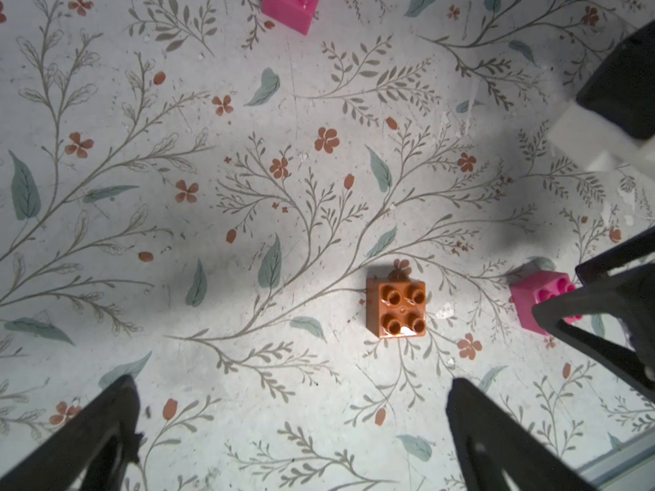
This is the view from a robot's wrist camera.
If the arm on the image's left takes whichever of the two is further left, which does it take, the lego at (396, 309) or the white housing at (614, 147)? The lego
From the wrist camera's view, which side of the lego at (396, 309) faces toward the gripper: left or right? Left
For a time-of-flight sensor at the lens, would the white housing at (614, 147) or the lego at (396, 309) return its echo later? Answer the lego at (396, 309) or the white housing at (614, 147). The lego
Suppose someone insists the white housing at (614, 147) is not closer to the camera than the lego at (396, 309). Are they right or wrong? Wrong
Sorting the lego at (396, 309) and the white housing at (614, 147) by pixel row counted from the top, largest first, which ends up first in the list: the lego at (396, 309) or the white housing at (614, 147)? The lego
